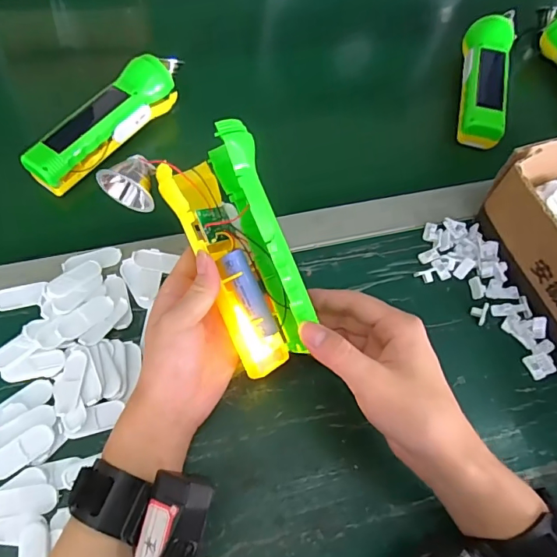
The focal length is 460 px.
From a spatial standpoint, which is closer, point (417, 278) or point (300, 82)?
point (417, 278)

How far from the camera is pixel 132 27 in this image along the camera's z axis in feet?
2.230

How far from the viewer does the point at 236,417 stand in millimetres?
347

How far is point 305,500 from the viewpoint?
1.073ft

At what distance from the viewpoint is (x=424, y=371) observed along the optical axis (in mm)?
291

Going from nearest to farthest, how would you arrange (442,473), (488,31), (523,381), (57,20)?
(442,473), (523,381), (488,31), (57,20)

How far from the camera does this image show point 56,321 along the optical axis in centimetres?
34.4

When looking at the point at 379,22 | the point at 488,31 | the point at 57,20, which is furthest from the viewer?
the point at 379,22

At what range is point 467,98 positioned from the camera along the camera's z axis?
0.533 metres

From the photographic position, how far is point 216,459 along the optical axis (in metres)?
0.329

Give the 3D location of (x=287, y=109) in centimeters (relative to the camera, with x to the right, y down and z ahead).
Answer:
(1.7, -39.2, 109.7)

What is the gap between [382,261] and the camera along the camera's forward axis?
0.435 meters

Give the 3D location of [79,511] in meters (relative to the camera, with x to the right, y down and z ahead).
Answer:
(-0.120, 0.141, 0.256)

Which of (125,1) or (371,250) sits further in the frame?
(125,1)

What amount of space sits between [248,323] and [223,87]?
828 millimetres

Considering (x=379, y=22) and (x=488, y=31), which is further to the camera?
(x=379, y=22)

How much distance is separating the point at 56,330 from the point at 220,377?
5.46 inches

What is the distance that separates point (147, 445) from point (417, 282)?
0.911 feet

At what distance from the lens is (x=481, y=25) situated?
22.76 inches

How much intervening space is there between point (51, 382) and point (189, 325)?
0.135 metres

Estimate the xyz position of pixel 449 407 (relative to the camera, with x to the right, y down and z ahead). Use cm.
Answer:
(10.3, 7.9, 28.6)

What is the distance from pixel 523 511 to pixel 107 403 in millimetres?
280

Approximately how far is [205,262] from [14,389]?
184 mm
